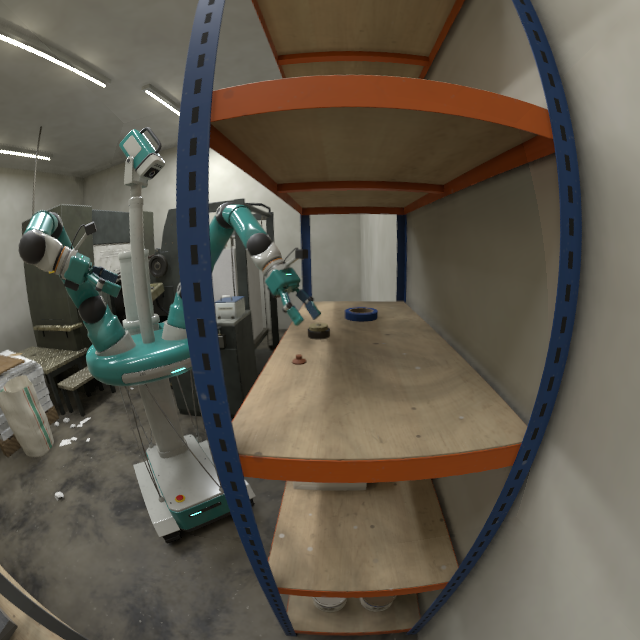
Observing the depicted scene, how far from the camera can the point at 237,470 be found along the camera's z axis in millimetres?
334

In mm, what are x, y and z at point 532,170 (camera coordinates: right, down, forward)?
(311, -219, 306)

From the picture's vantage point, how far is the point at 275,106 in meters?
0.227

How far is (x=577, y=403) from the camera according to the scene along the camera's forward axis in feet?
0.792

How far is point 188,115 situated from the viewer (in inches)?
9.03

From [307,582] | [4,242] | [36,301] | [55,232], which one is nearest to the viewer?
[307,582]

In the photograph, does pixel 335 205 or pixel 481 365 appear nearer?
pixel 481 365

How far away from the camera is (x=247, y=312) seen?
2.064 metres

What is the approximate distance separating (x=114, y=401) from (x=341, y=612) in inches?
96.12

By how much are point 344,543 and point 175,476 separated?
0.941 metres

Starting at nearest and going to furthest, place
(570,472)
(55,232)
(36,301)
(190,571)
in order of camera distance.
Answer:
(570,472) → (55,232) → (190,571) → (36,301)

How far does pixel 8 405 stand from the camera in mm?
1042

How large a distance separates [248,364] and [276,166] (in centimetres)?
171.2

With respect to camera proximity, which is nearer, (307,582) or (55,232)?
(307,582)

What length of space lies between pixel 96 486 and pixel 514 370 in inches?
78.28

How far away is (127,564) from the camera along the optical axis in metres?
0.738

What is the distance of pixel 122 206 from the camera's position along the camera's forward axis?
394.1 cm

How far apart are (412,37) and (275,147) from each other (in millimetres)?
564

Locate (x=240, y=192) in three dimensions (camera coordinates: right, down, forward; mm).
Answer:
(-1147, -1839, 3813)

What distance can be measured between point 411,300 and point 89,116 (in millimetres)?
3824

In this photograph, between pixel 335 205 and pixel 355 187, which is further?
pixel 335 205

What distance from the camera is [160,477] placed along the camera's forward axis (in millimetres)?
1087

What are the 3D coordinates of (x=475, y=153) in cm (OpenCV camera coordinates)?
(26.7, -28.6, 39.3)
